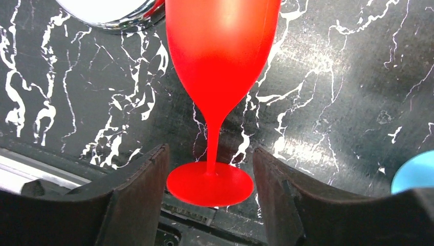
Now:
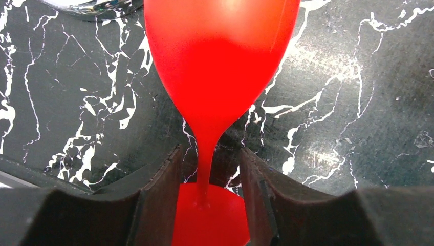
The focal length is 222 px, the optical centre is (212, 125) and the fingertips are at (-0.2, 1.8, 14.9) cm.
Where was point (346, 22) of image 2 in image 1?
[318, 28]
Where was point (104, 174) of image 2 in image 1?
[129, 158]
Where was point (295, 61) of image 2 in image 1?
[280, 59]
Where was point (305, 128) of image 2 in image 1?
[291, 113]
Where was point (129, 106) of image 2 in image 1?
[149, 101]
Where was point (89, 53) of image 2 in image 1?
[116, 60]
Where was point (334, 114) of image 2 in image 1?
[313, 100]
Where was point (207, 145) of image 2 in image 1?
[213, 130]
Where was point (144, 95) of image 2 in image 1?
[161, 91]
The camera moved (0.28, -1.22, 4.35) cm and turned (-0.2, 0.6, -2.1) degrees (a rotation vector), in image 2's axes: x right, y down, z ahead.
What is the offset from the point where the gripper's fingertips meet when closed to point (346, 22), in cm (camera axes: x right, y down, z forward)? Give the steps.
In image 1: (318, 28)
Lens distortion: small
Corrected for the turn = (318, 28) rotated by (0.2, -0.6, 2.1) degrees = (319, 31)
Parallax in x = 319 - 346 = -27 px
Pixels from centre = 319 - 212 = 107 px
Depth = (focal length × move right - pixels from centre × move ahead) / parallax = (222 × 0.28 - 107 × 4.35) / (-27) = (62.16 - 465.45) / (-27) = -403.29 / (-27) = 14.9 cm
Right of the camera = (x - centre x) × depth / focal length = (346 - 212) × 14.9 / 222 = 9.0 cm
Down from the camera = (y - centre y) × depth / focal length = (22 - 125) × 14.9 / 222 = -6.9 cm
Offset = (right, down, depth) - fingertips = (9.0, -6.9, 14.9) - (-0.2, 1.8, 14.9) = (9.2, -8.7, 0.0) cm
Is that point where the fingertips would close? no
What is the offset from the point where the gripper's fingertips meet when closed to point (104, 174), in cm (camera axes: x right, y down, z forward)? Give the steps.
In image 1: (129, 158)
Lens distortion: small
Corrected for the turn = (129, 158) rotated by (0.2, -0.6, 2.1) degrees = (125, 154)
Parallax in x = 125 - 104 = 21 px
Pixels from centre = 125 - 212 = -87 px
Depth = (focal length × move right - pixels from centre × move ahead) / parallax = (222 × 0.28 - (-87) × 4.35) / 21 = (62.16 - (-378.45)) / 21 = 440.61 / 21 = 21.0 cm
Right of the camera ≈ -10.4 cm
Down from the camera ≈ 4.7 cm
Offset = (right, down, depth) - fingertips = (-10.4, 4.7, 21.0) - (-0.2, 1.8, 14.9) = (-10.2, 2.9, 6.1) cm
Is that point where the fingertips would close? no
